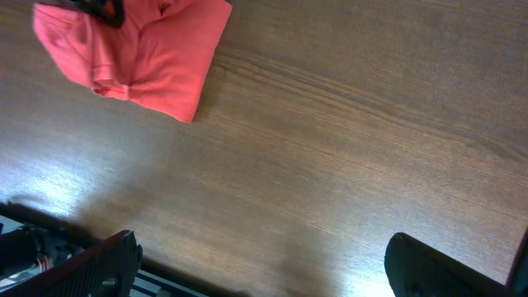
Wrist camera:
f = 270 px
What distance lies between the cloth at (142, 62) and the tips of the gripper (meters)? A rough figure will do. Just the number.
0.37

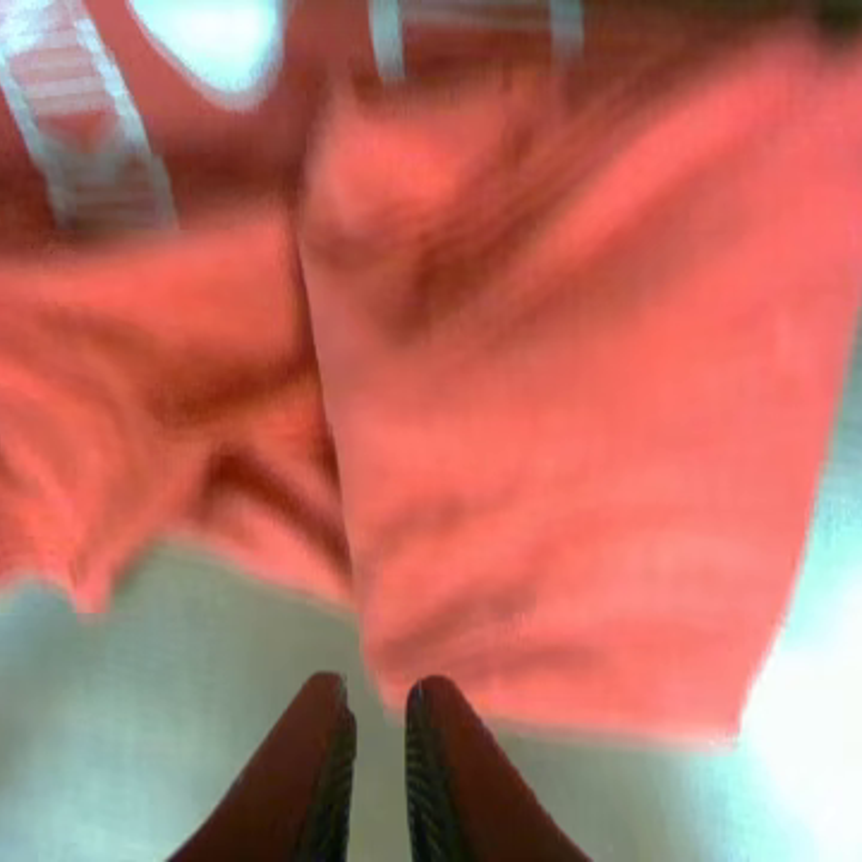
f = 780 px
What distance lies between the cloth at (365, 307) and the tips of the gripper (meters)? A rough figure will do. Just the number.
0.12

